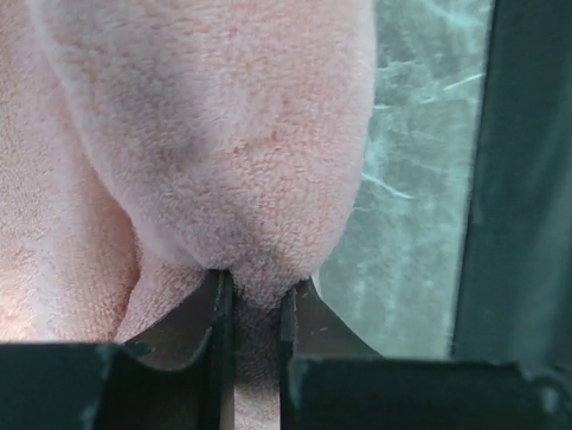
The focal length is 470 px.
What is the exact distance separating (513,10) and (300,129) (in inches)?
4.87

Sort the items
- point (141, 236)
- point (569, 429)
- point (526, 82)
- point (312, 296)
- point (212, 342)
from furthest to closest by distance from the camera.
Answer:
1. point (526, 82)
2. point (141, 236)
3. point (312, 296)
4. point (212, 342)
5. point (569, 429)

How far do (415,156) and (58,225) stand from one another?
0.137 meters

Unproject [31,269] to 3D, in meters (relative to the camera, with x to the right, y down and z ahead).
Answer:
(-0.081, 0.017, 0.146)

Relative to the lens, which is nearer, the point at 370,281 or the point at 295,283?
the point at 295,283

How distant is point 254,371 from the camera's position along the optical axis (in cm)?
12.1

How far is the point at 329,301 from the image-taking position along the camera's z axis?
209 mm

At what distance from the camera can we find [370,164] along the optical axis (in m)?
0.188

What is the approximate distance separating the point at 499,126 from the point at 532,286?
0.096 meters

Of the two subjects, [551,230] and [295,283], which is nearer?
[295,283]

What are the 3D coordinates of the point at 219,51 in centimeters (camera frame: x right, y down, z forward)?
(-1.6, -4.0, 11.2)

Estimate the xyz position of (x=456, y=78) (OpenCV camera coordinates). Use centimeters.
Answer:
(6.8, -5.5, 18.5)

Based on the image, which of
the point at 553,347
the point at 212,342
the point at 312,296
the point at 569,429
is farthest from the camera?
the point at 553,347

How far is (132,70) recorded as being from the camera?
11.3 centimetres

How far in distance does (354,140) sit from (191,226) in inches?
1.84

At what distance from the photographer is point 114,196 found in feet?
0.417

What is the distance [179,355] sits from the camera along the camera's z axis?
0.072 m

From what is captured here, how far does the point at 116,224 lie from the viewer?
141 millimetres

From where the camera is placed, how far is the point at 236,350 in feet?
0.377

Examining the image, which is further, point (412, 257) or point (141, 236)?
point (412, 257)

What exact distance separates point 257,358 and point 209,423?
0.049 meters

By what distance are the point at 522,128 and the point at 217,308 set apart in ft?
0.553

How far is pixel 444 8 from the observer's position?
17.2 cm
